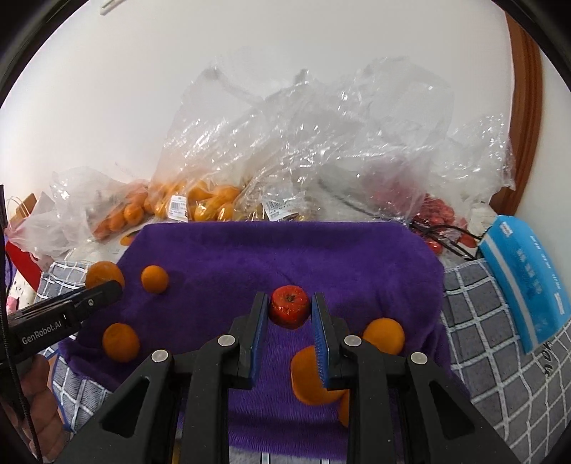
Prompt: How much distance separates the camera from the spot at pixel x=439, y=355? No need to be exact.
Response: Roughly 114mm.

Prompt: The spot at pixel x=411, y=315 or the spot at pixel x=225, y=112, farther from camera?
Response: The spot at pixel x=225, y=112.

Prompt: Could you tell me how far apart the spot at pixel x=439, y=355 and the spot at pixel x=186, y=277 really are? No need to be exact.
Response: Roughly 250mm.

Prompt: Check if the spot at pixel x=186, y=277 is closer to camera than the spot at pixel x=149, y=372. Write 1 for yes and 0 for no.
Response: 0

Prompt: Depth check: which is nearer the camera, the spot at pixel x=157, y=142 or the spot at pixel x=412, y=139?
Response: The spot at pixel x=412, y=139.

